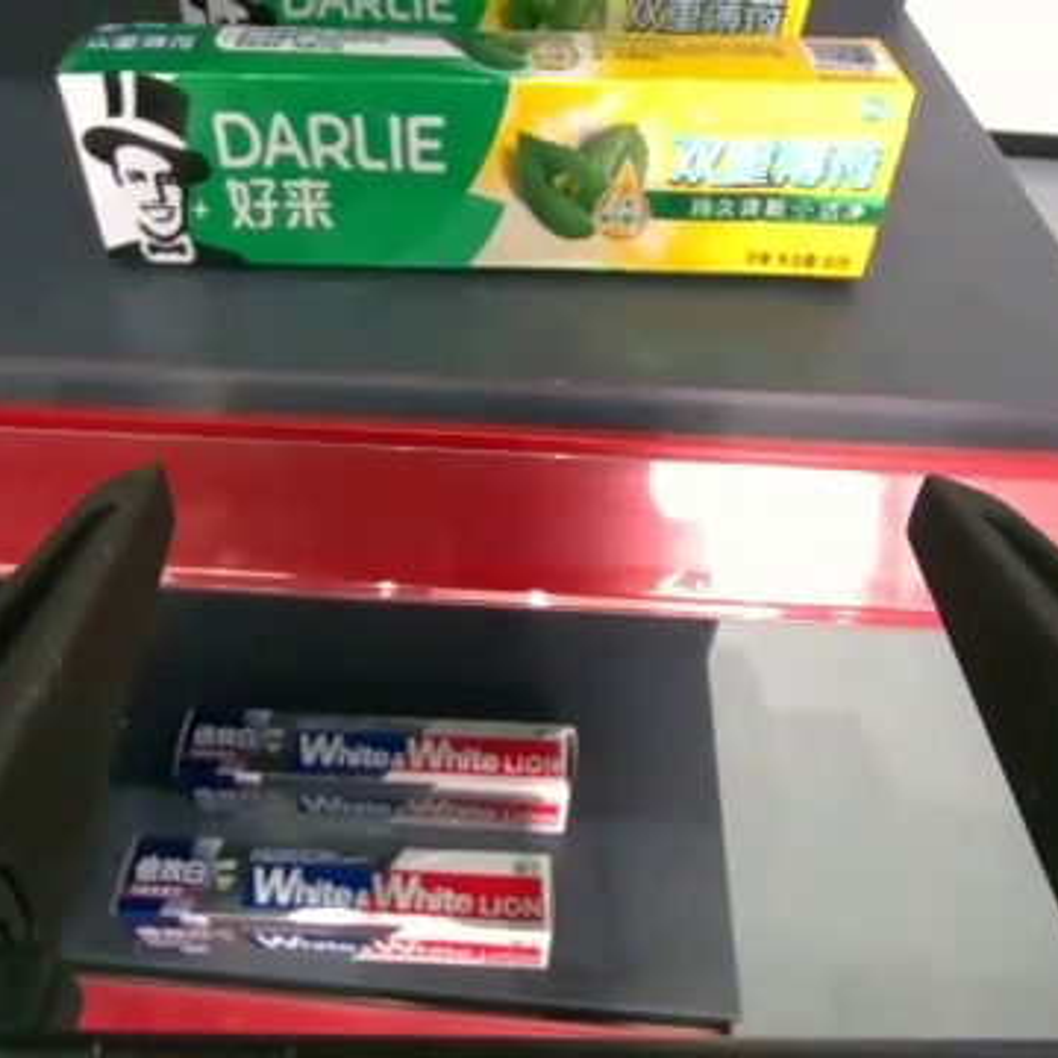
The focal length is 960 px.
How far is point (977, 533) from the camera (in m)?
0.110
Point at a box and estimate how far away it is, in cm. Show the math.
Location: (286, 145)
Edge pixels: (76, 144), (893, 158)
Size in pixels = √((893 - 76)² + (158 - 144)²) = 817 px
True size ≈ 18.2 cm
Distance = focal length × true size / size in pixels = 960 × 18.2 / 817 = 21.4 cm
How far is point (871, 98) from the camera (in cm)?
19.9
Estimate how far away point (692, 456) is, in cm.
20.0
